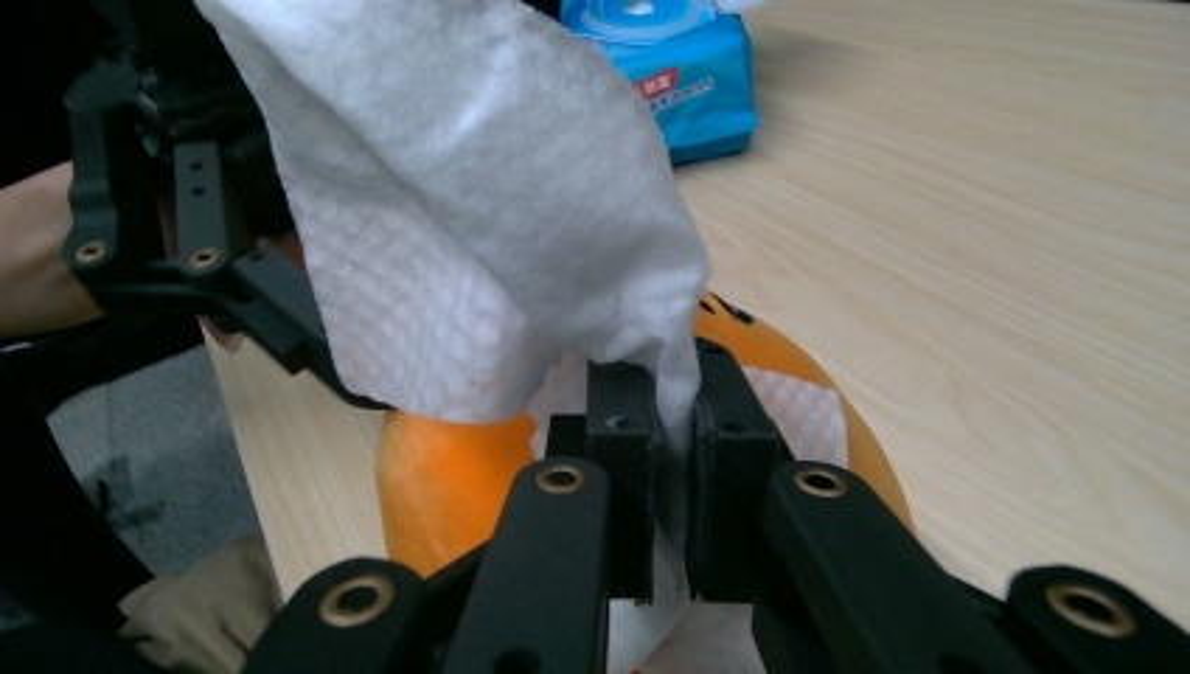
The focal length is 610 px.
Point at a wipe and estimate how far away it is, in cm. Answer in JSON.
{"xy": [464, 212], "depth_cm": 7.5}
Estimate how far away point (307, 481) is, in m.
0.273
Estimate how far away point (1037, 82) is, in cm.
35.8
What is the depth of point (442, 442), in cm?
13.9
